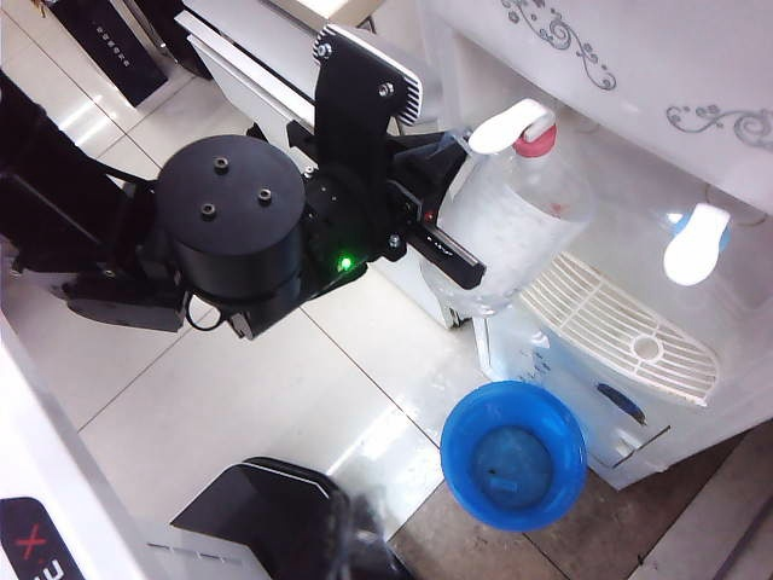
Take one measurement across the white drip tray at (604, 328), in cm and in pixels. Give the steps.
True size ≈ 5.9 cm
Opposite edges: (603, 363), (644, 306)
Apparent size = √((644 − 603)² + (363 − 306)²) = 70 px
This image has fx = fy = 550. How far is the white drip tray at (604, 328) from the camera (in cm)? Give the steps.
Distance = focal length × true size ÷ apparent size = 550 × 5.9 ÷ 70 = 46.4 cm
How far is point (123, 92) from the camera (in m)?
1.626
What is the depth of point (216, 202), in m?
0.231
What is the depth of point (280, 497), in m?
1.010
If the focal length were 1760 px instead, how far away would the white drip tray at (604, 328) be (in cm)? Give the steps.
Distance = focal length × true size ÷ apparent size = 1760 × 5.9 ÷ 70 = 148.3 cm
